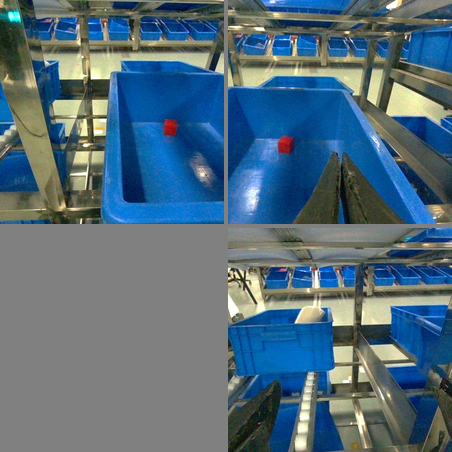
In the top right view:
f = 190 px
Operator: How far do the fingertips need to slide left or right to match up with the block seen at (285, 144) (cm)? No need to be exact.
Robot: 12 centimetres to the left
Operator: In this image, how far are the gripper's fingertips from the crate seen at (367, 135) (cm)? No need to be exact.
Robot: approx. 18 centimetres
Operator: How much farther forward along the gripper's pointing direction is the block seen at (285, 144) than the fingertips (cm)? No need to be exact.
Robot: approx. 33 centimetres
